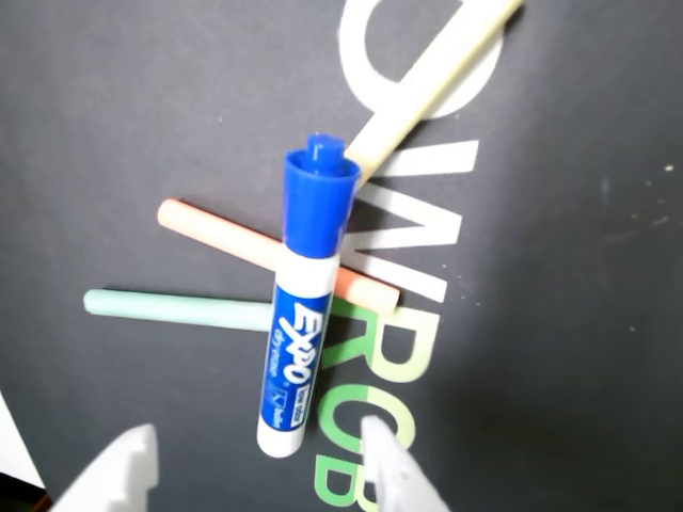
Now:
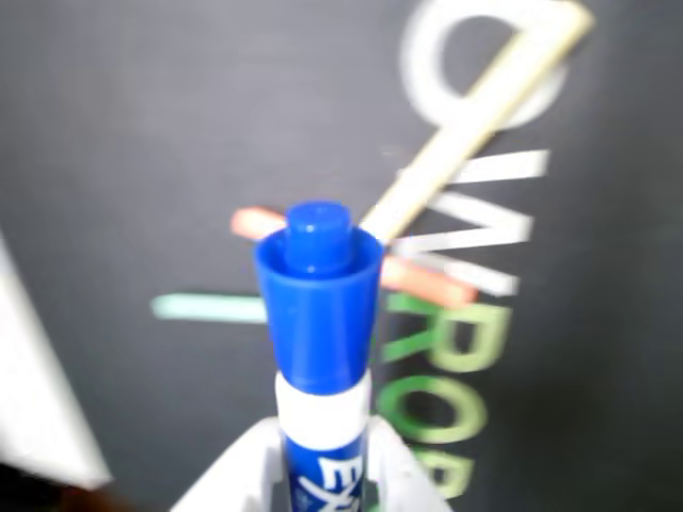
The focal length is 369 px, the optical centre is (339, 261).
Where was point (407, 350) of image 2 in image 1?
[342, 357]
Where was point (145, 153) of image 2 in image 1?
[67, 136]
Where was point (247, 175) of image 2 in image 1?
[169, 162]
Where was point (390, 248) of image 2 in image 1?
hidden
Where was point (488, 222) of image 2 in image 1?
[419, 220]
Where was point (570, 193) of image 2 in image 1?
[500, 193]
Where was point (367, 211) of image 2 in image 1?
hidden
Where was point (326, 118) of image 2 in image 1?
[247, 105]
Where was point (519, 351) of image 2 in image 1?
[456, 361]
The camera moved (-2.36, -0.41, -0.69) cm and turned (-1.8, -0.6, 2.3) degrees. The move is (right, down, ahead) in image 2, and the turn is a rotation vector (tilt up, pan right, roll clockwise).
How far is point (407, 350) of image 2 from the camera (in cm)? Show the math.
Match in image 1: (342, 357)
Lens distortion: small
Corrected for the turn = (342, 357) rotated by (1.8, 0.6, -2.3) degrees = (349, 344)
Disparity in x = 349 - 407 = -58 px
Pixels from centre = 349 - 339 = 10 px
Depth = (focal length × move right - pixels from centre × move ahead) / disparity = (369 × (-2.36) - 10 × (-0.69)) / (-58) = (-870.84 - (-6.9)) / (-58) = -863.94 / (-58) = 14.9 cm
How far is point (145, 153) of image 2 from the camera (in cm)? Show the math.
Match in image 1: (67, 136)
Lens distortion: small
Corrected for the turn = (67, 136) rotated by (1.8, 0.6, -2.3) degrees = (65, 135)
Disparity in x = 65 - 145 = -80 px
Pixels from centre = 65 - 339 = -274 px
Depth = (focal length × move right - pixels from centre × move ahead) / disparity = (369 × (-2.36) - (-274) × (-0.69)) / (-80) = (-870.84 - 189.06) / (-80) = -1059.9 / (-80) = 13.2 cm
